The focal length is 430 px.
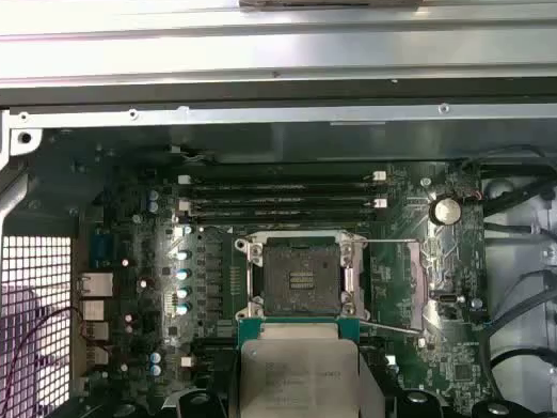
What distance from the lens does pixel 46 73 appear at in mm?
192

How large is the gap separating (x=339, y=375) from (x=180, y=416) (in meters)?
0.073

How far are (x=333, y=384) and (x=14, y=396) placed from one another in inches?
7.27

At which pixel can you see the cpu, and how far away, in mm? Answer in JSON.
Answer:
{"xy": [299, 386], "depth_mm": 156}

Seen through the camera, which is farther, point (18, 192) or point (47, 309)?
point (47, 309)

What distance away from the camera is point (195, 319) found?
1.072 ft

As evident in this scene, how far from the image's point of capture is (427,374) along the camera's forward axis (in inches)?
12.73

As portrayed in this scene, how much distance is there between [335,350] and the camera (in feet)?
0.518

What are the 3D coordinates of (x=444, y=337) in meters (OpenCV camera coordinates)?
(0.127, 0.098, 0.325)

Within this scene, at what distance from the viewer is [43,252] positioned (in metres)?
0.261

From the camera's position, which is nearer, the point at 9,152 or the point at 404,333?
the point at 9,152

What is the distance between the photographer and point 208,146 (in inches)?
11.69

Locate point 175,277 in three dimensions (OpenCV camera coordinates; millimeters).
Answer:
(-80, 53, 329)

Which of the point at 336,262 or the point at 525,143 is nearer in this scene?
the point at 525,143

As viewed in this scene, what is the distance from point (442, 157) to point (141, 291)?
0.838 feet

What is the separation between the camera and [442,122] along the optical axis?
19.6 centimetres

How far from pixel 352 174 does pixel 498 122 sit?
141 millimetres

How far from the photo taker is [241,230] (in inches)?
13.04
